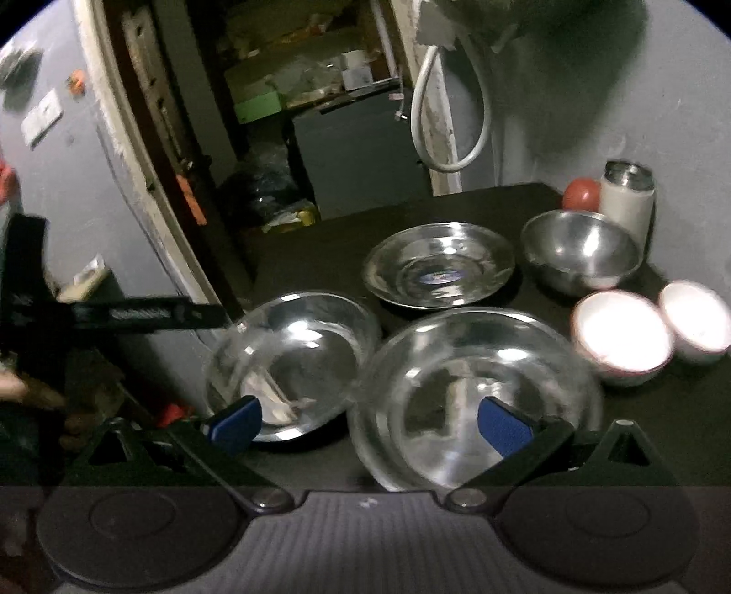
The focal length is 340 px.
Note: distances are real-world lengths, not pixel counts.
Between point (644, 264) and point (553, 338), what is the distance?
0.711 feet

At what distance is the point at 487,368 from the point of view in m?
0.241

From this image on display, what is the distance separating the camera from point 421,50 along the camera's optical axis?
562 mm

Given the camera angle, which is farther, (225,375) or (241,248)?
(241,248)

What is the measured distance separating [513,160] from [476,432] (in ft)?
2.050

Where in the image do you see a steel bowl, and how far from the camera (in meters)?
(580, 256), 0.307 meters

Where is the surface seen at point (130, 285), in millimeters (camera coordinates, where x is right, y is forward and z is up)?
(-718, 826, 77)

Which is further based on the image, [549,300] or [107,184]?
[107,184]

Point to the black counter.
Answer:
[685,411]

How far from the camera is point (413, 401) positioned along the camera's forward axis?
239 mm

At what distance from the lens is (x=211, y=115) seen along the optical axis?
1.580 meters

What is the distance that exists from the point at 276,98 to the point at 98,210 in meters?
1.300

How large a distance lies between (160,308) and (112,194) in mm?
771

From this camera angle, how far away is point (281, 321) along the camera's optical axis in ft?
1.087

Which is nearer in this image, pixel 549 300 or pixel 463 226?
pixel 549 300

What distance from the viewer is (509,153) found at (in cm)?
63.2

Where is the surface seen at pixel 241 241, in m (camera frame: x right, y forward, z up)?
(-0.647, 1.592, 0.352)

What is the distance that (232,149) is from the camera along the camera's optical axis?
174.9 centimetres

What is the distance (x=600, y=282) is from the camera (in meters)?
0.238
